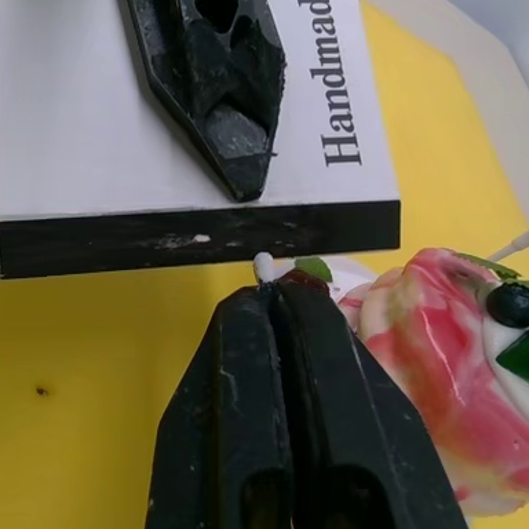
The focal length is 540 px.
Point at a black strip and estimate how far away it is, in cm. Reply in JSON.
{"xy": [75, 245], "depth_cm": 10.1}
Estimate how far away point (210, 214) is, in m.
0.106
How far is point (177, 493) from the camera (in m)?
0.060
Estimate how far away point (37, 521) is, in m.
0.130
